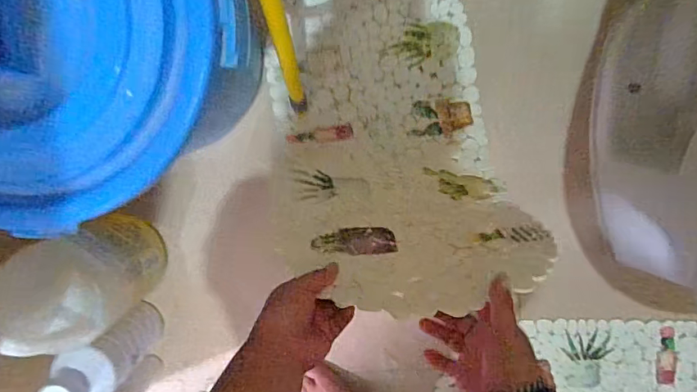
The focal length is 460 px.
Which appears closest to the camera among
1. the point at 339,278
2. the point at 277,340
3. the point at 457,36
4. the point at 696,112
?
the point at 277,340

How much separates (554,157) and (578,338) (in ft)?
1.02

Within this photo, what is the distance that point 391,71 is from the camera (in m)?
0.72

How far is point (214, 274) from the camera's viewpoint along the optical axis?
2.713 feet

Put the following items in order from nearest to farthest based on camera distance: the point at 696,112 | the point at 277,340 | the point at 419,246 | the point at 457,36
the point at 277,340 → the point at 419,246 → the point at 696,112 → the point at 457,36

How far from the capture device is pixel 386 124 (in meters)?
0.73

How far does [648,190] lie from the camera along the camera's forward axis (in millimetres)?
670

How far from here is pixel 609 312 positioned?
775 mm

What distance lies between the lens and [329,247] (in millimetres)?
497

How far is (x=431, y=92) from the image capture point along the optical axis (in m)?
0.72

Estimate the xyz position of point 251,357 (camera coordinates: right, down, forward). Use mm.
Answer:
(-80, 134, 394)

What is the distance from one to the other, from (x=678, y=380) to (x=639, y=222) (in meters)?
0.31

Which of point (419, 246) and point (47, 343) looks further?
point (47, 343)

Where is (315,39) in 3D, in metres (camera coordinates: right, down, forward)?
(-0.051, -0.246, 0.717)

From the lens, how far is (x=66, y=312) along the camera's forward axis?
0.61m

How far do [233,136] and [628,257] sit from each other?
0.66m

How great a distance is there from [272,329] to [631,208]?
58.0cm

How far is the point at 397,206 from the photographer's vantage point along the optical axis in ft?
1.93

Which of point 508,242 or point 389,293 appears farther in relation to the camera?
point 508,242

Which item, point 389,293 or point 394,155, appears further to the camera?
point 394,155

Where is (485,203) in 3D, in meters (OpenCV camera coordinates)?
(0.183, 0.009, 0.615)

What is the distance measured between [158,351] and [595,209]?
0.76 meters
